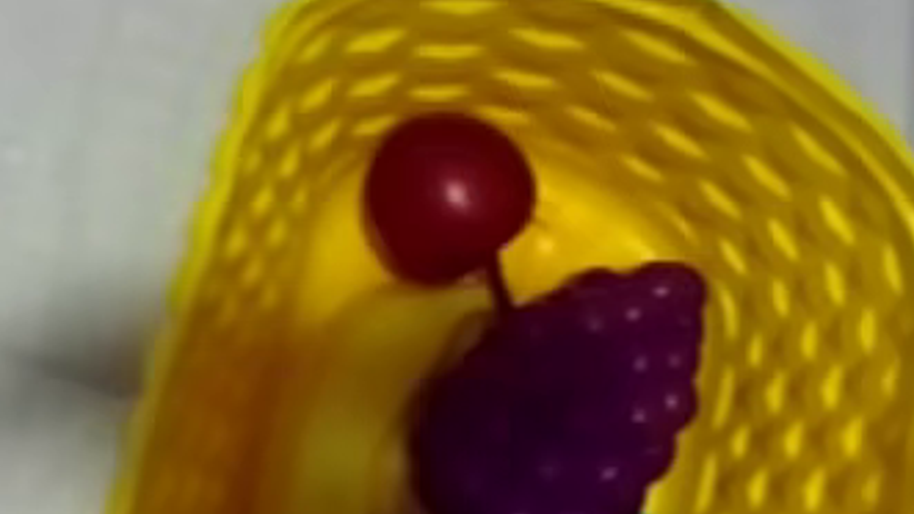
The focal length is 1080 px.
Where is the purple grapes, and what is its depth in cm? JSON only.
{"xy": [564, 415], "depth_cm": 26.9}
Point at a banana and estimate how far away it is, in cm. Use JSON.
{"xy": [332, 512], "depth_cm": 28.6}
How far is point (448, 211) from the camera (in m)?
0.276
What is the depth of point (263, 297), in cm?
24.5
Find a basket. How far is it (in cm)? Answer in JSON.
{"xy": [843, 208], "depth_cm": 27.8}
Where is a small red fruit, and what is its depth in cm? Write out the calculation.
Position in the image: (448, 194)
Endpoints: (423, 286), (471, 116)
Span in the image = sqrt((471 - 423)**2 + (286 - 116)**2) = 177 px
Actual span ~ 4.8 cm
Distance from the camera = focal length * actual span / span in the image = 1080 * 4.8 / 177 = 29.3 cm
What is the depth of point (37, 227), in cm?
27.4
